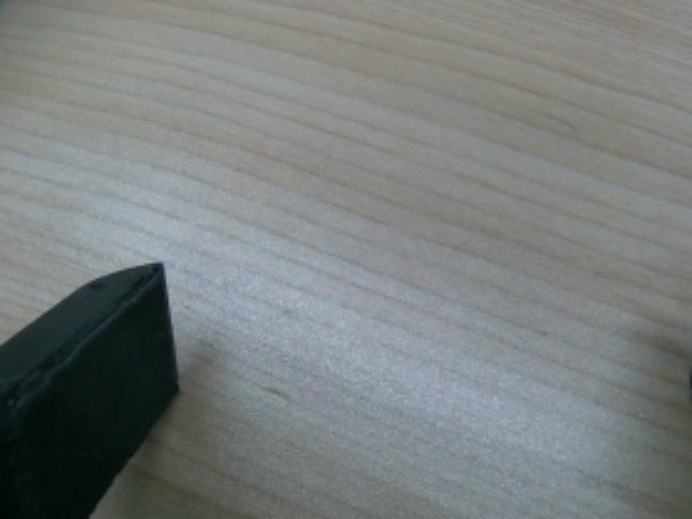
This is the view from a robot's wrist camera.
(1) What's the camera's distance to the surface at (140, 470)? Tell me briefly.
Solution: About 3.7 inches from the camera.
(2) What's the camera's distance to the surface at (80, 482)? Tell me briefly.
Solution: About 2.6 inches from the camera.
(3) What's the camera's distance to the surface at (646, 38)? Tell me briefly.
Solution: About 5.0 inches from the camera.
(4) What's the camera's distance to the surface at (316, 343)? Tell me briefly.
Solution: About 4.0 inches from the camera.
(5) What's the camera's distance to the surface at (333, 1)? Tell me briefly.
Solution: About 5.5 inches from the camera.
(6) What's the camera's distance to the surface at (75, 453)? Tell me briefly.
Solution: About 2.5 inches from the camera.
